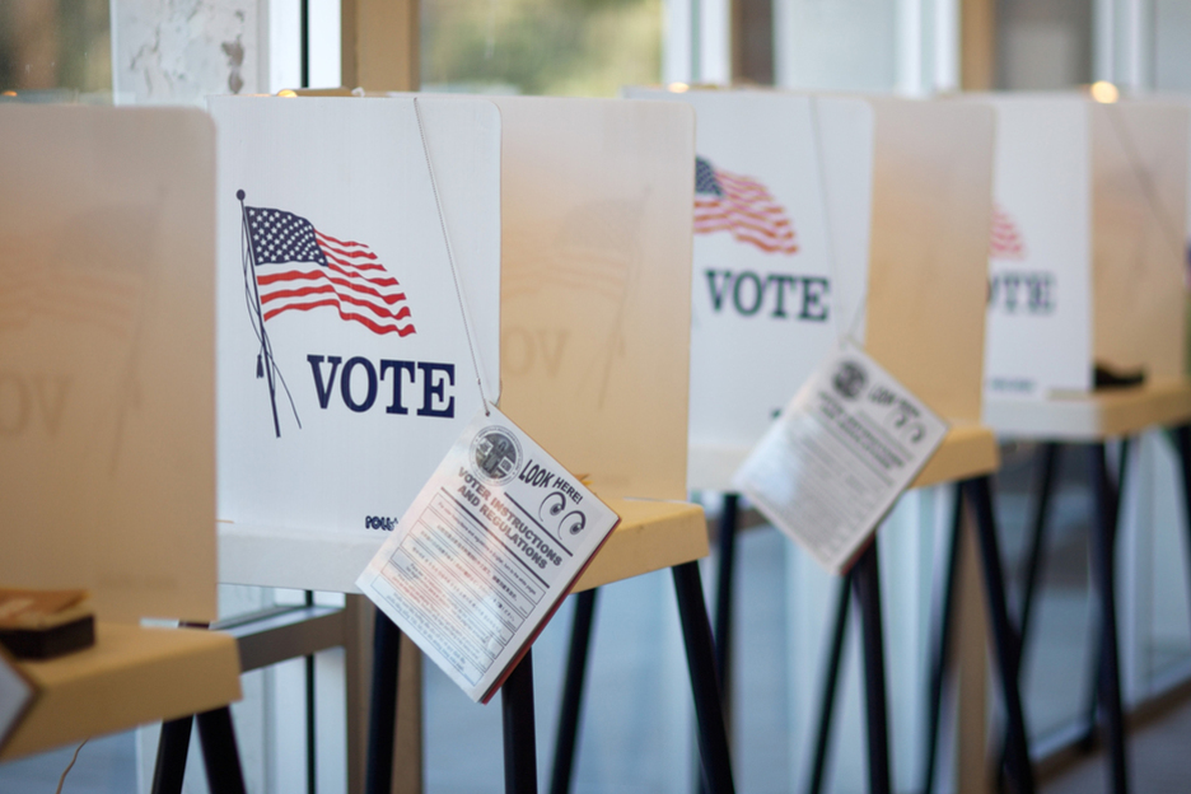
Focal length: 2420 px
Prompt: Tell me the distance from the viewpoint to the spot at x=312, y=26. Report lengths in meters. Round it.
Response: That's 3.50 meters.

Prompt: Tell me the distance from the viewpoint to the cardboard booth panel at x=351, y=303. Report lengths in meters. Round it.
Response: That's 2.86 meters.

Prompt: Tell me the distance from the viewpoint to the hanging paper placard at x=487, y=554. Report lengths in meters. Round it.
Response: That's 2.72 meters.

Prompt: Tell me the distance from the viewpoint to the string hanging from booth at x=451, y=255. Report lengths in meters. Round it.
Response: That's 2.83 meters.

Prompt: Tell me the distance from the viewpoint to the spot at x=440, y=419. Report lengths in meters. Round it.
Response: That's 2.83 meters.

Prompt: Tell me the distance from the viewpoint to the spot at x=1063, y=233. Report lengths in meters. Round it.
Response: That's 4.01 meters.

